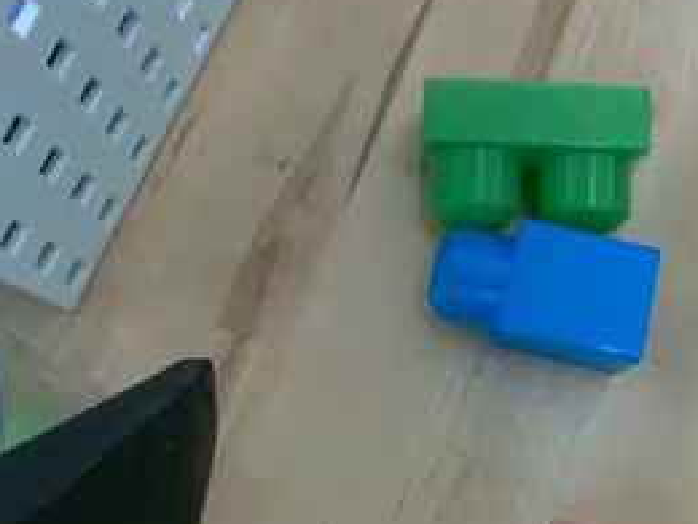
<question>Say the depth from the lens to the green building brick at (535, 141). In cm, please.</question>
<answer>About 23.9 centimetres.</answer>
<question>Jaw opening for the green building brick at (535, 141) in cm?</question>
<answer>About 3.6 centimetres.</answer>
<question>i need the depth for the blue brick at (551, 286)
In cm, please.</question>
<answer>About 23.0 centimetres.</answer>
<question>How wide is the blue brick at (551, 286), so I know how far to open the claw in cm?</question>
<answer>About 3.4 centimetres.</answer>
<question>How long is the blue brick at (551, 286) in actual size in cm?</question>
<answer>About 5.9 centimetres.</answer>
